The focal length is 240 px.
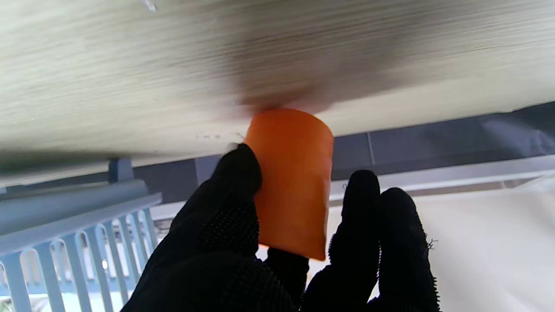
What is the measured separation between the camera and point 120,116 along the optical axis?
11.6 cm

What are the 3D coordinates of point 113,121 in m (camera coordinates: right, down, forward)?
(-0.082, -0.020, 0.123)

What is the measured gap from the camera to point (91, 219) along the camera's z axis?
0.212 metres

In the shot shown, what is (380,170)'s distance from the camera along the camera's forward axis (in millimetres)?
462

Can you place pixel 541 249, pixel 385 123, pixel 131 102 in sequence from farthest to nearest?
pixel 541 249 > pixel 385 123 > pixel 131 102

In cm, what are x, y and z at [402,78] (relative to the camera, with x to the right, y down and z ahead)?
(6.7, -4.1, 11.9)

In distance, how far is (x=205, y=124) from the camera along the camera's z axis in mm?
161

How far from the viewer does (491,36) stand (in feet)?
0.265

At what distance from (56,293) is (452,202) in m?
0.564

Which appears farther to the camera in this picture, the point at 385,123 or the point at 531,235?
the point at 531,235

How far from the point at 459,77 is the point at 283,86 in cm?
10.7

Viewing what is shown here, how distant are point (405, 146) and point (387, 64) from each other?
0.411 metres

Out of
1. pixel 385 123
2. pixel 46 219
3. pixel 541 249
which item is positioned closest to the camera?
pixel 46 219

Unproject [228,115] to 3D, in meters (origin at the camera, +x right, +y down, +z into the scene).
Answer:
(-0.025, -0.028, 0.146)

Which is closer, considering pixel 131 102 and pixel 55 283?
pixel 131 102

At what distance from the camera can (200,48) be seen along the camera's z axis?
0.206 feet

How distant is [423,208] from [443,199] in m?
0.038

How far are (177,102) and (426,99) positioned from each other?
186 millimetres

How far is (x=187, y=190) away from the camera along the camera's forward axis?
1.789ft

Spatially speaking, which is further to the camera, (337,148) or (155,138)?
(337,148)

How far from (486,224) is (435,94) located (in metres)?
0.393

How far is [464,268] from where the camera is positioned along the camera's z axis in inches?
16.53

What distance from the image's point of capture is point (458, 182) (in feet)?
1.421
